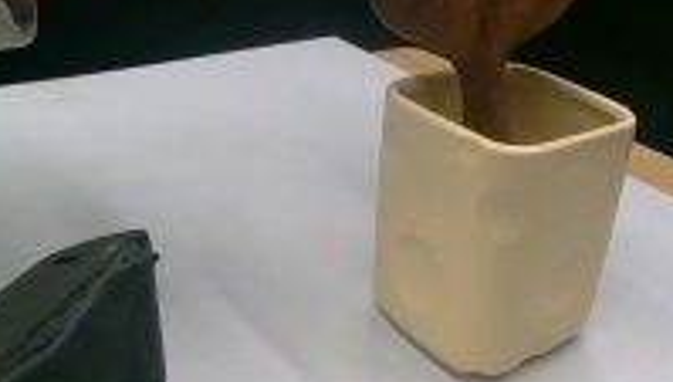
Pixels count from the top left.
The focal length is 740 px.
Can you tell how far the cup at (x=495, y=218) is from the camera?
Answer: I'd estimate 26.0cm.
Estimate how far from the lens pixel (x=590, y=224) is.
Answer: Its depth is about 28.4cm.
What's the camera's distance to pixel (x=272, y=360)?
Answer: Looks like 31.4cm.
